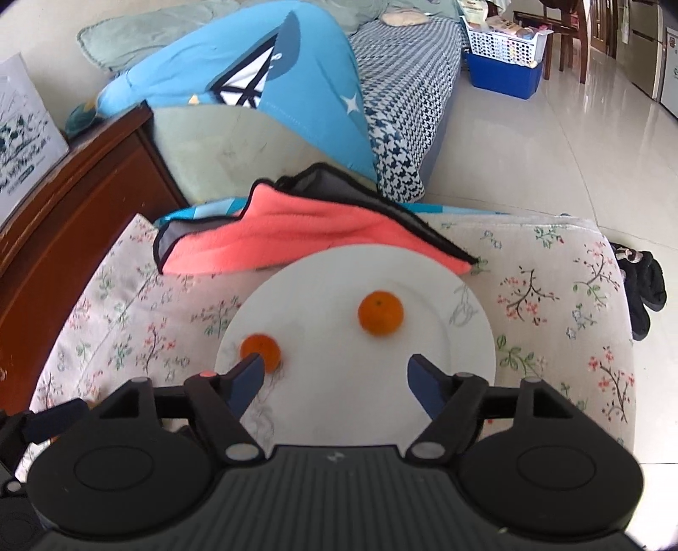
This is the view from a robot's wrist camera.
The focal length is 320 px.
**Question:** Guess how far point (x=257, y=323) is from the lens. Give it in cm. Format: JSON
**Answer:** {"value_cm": 25.8}

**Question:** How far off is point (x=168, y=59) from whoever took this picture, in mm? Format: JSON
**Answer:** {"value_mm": 272}

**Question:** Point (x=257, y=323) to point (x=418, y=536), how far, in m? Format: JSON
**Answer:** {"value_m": 0.236}

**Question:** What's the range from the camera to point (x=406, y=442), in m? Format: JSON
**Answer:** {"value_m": 0.176}

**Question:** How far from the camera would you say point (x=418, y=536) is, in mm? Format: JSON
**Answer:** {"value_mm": 35}

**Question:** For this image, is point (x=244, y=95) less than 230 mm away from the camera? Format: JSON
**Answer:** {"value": false}

